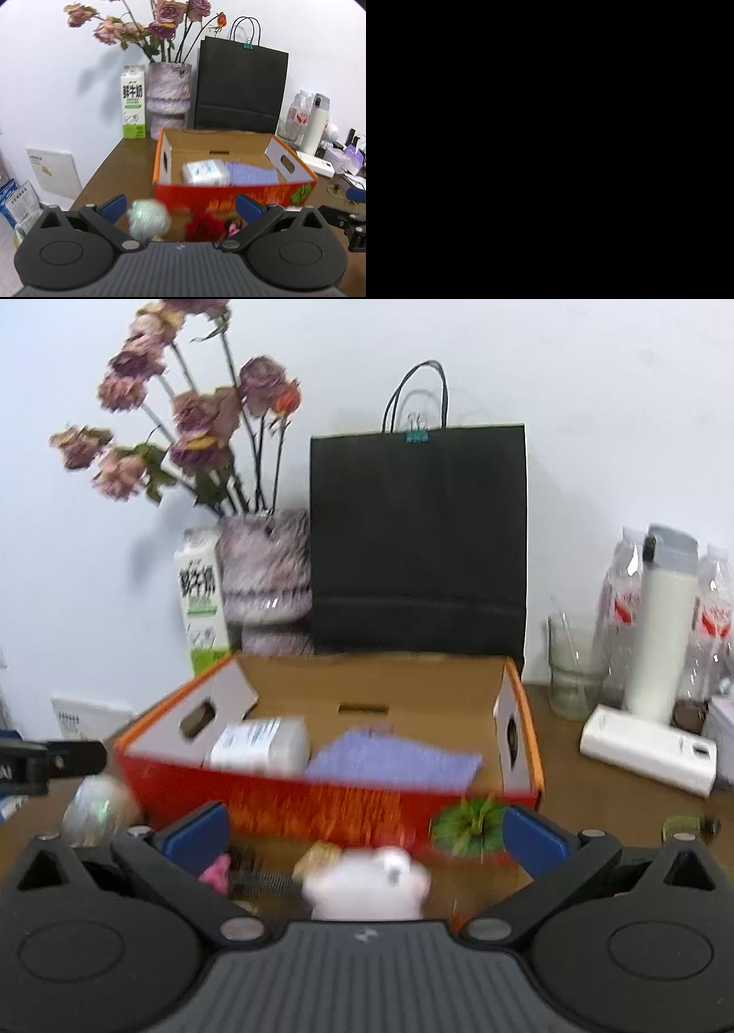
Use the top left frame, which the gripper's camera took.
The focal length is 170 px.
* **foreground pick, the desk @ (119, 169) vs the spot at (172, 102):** The desk @ (119, 169)
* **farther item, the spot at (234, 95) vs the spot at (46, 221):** The spot at (234, 95)
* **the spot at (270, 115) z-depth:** 45 centimetres
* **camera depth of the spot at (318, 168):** 40 centimetres
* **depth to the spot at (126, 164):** 41 centimetres
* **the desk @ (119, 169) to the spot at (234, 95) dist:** 37 centimetres
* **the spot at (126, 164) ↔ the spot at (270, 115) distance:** 43 centimetres
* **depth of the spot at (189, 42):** 47 centimetres
